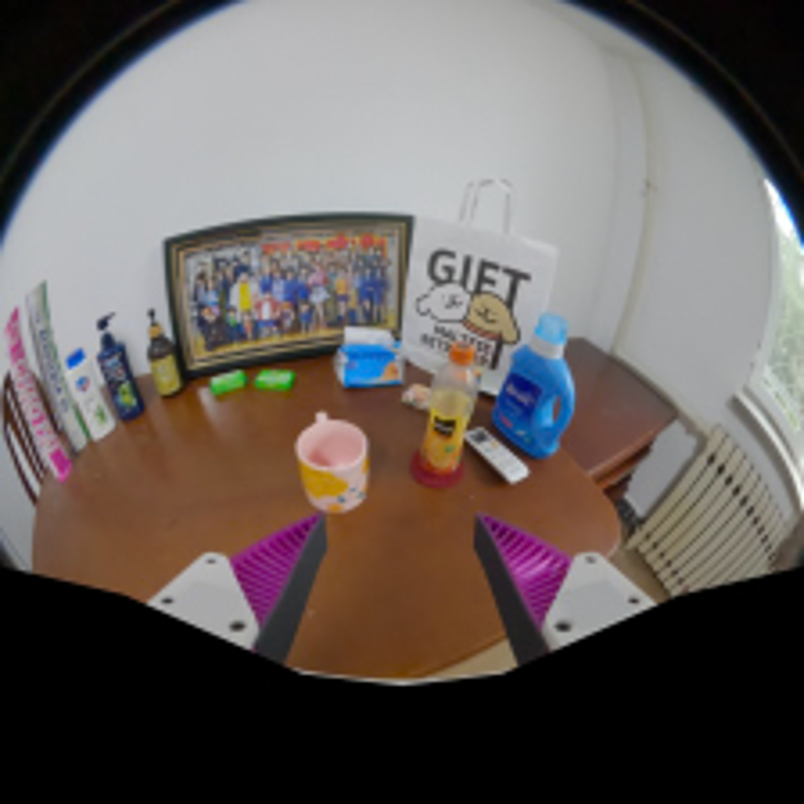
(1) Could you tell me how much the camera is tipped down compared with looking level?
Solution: About 36°
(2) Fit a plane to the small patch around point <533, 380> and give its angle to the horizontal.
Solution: About 88°
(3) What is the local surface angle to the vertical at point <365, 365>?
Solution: About 15°
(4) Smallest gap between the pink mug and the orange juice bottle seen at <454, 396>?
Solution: About 0.080 m
